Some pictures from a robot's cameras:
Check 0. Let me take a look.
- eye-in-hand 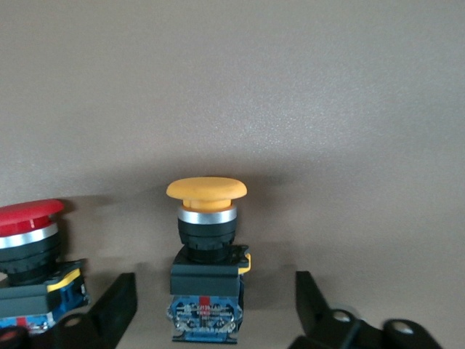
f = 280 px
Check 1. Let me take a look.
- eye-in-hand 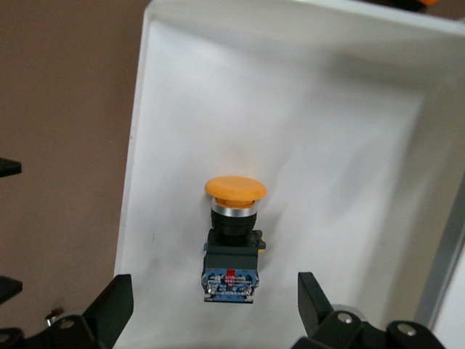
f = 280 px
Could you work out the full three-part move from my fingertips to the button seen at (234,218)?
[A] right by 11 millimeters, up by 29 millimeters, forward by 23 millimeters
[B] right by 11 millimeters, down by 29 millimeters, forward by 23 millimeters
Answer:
A
